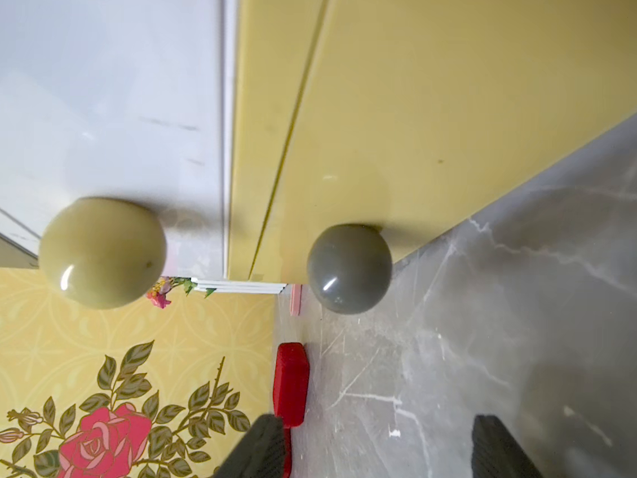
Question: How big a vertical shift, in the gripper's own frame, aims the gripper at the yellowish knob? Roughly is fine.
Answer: 4 centimetres up

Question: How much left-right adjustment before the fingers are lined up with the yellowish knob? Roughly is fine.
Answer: 7 centimetres left

